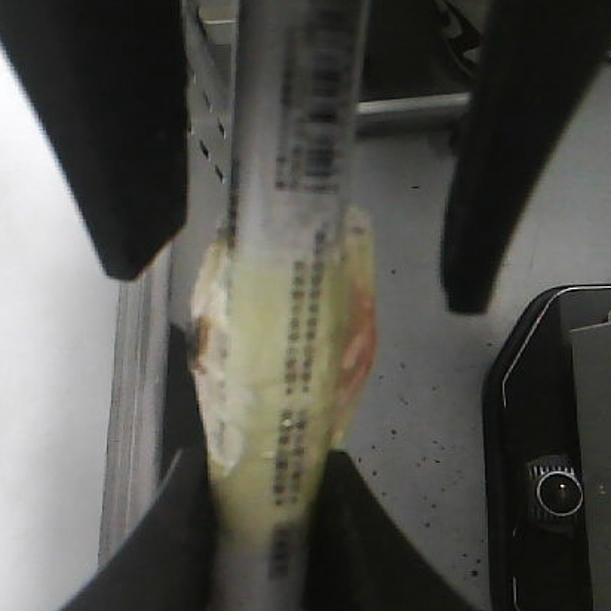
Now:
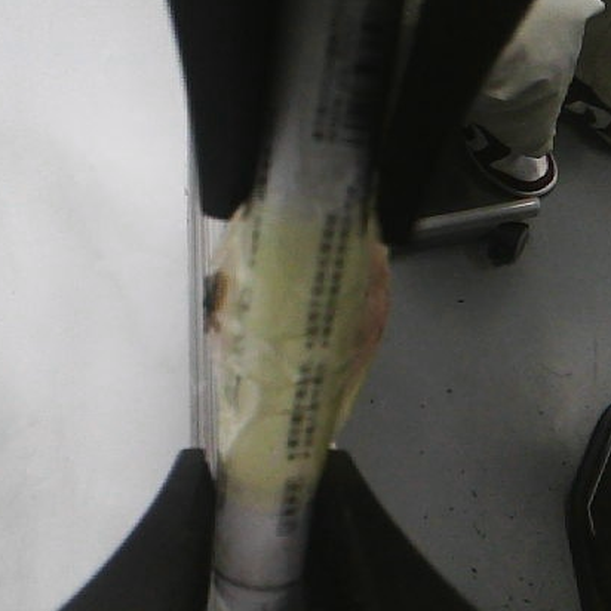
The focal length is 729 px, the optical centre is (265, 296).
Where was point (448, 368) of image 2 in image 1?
[395, 250]
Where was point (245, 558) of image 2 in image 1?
moved
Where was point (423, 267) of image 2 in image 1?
[384, 150]
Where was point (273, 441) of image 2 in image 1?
moved
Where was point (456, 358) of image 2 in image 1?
[404, 241]
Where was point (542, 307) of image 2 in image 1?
hidden
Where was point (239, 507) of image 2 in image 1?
moved
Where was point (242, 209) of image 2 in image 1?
moved
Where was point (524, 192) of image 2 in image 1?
hidden
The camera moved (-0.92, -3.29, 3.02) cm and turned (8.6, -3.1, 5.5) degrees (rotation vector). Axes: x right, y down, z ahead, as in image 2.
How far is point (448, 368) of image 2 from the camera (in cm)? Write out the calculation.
Match in image 1: (395, 250)
Lens distortion: small
Corrected for the turn = (395, 250) rotated by (-8.6, 3.1, -5.5) degrees = (436, 345)
Disparity in y = 345 − 368 = -23 px
Pixels from centre = 345 − 296 = 49 px
Depth = (focal length × move down − pixels from centre × move ahead) / disparity = (729 × (-3.29) − 49 × 3.02) / (-23) = (-2398.41 − 147.98) / (-23) = -2546.39 / (-23) = 110.7 cm
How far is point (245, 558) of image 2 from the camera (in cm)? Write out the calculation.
Match in image 1: it moved, so can't triangulate
Depth by eye ≈ 10.5 cm
